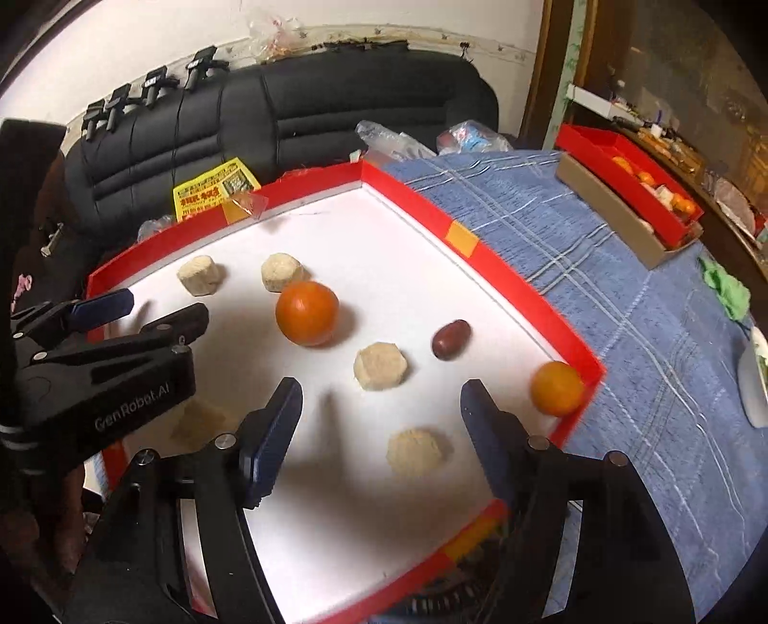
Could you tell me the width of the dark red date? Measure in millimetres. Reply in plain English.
Just about 19 millimetres.
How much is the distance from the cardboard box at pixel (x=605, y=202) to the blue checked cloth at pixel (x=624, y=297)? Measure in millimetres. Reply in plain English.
roughly 157 millimetres
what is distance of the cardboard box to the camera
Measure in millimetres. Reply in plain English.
Around 281 millimetres.
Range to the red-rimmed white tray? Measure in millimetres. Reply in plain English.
Maybe 185 millimetres.
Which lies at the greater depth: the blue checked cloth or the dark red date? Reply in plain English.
The blue checked cloth is more distant.
